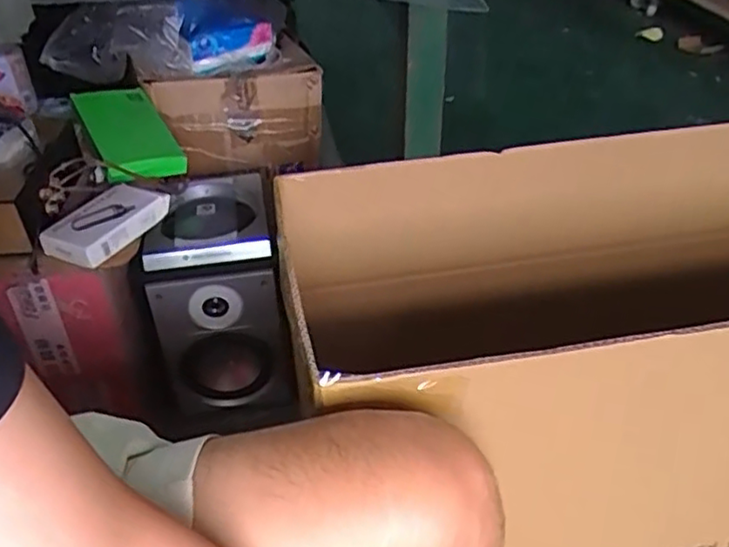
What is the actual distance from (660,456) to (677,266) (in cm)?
33.9

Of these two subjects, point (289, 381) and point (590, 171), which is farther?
point (289, 381)

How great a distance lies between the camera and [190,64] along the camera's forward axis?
0.958 metres

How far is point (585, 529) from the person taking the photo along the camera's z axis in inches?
24.53

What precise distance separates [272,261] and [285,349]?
0.392 ft

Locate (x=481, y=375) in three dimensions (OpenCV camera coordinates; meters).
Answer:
(0.082, 0.071, 0.464)

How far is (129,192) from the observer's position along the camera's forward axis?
0.756 m

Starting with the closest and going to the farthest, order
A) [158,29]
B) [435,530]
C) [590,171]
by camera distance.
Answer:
[435,530]
[590,171]
[158,29]

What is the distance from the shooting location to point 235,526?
0.373 metres

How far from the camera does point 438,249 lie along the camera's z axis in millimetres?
760

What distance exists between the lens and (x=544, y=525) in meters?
0.613

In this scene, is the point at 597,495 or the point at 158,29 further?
the point at 158,29

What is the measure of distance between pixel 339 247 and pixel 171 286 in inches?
8.05

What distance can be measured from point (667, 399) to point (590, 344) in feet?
0.373

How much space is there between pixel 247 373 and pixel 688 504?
0.525 meters

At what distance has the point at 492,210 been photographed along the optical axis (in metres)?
0.734

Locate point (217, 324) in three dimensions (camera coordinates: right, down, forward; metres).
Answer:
(-0.182, 0.063, 0.821)

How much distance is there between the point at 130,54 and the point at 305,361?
0.693 metres

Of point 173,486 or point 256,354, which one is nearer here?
point 173,486

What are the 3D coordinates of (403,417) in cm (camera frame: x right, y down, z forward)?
(2.5, 9.1, 41.8)

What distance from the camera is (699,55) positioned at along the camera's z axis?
2156mm

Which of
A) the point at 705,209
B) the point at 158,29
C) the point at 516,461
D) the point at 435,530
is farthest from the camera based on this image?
the point at 158,29

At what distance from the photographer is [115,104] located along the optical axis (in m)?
0.917
